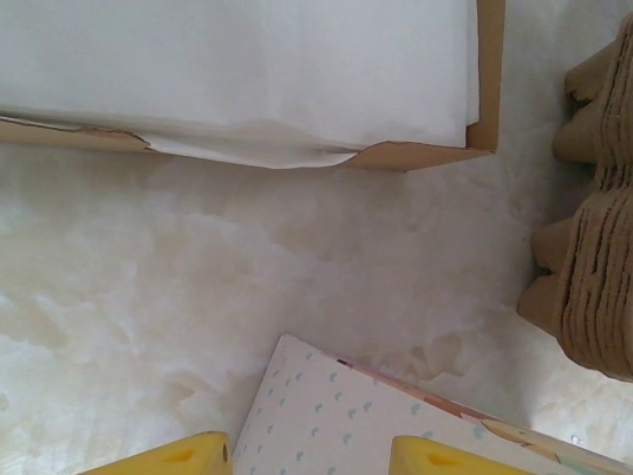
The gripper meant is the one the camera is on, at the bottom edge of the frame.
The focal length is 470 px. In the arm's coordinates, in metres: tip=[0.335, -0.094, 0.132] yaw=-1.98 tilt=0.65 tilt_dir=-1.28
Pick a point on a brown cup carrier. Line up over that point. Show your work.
Brown cup carrier: at (613, 300)
Going straight down, the gripper lands at: (170, 354)
Offset right in the picture ~ 0.196 m
Offset up in the picture ~ 0.022 m
Picture right, in the arm's axes = (cos(yaw), sin(yaw)) = (cos(-1.98), sin(-1.98)) = (-0.398, -0.917)
Picture up, in the arm's axes = (-sin(yaw), cos(yaw)) = (0.917, -0.398)
Move = offset right * picture right + offset up * picture up = 0.196 * (-0.398, -0.917) + 0.022 * (0.917, -0.398) = (-0.058, -0.188) m
Target = tip + move = (0.335, -0.094) + (-0.058, -0.188) = (0.277, -0.282) m
Length of the move = sqrt((-0.058)**2 + (-0.188)**2) = 0.197 m
Lined up before the move (within 0.02 m)? 0.197 >= 0.02, so no
